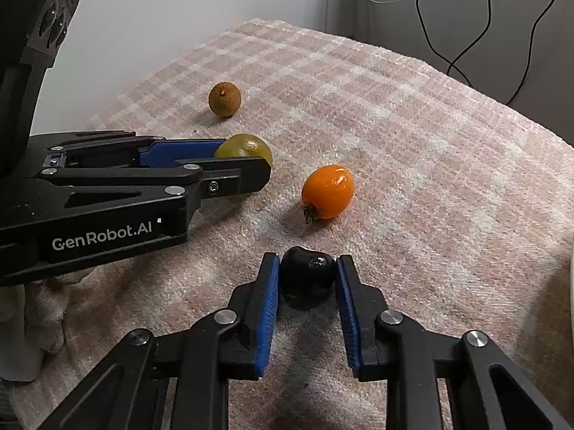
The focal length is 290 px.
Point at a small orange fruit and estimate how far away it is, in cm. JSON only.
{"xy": [328, 190], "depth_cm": 13.6}
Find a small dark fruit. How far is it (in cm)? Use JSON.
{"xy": [307, 276], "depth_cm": 11.3}
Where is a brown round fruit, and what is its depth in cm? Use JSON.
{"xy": [223, 98], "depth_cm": 19.6}
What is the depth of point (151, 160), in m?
0.14
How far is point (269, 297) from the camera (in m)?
0.09
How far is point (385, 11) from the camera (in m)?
0.47
